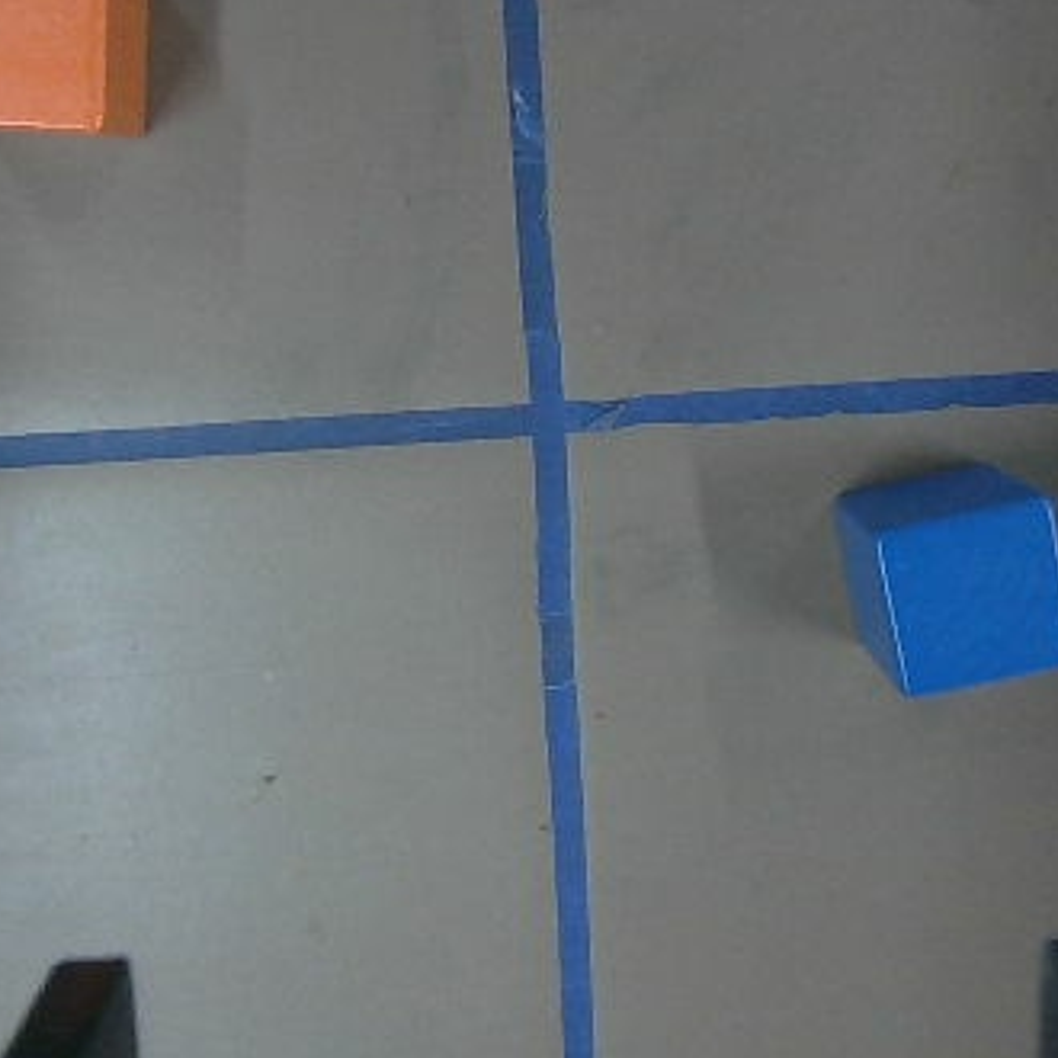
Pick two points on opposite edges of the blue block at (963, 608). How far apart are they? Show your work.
True size: about 6.2 cm
Edges: (936, 476), (979, 683)
Size in pixels = sqrt((979 - 936)^2 + (683 - 476)^2) = 211 px
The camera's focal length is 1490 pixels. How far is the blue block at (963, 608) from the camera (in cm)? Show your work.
Depth = focal length * true size / size in pixels = 1490 * 6.2 / 211 = 43.8 cm
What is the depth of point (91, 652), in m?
0.462
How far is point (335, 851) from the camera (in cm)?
47.2
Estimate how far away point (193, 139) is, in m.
0.436
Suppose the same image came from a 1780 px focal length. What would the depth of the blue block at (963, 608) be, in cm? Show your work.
Depth = focal length * true size / size in pixels = 1780 * 6.2 / 211 = 52.3 cm
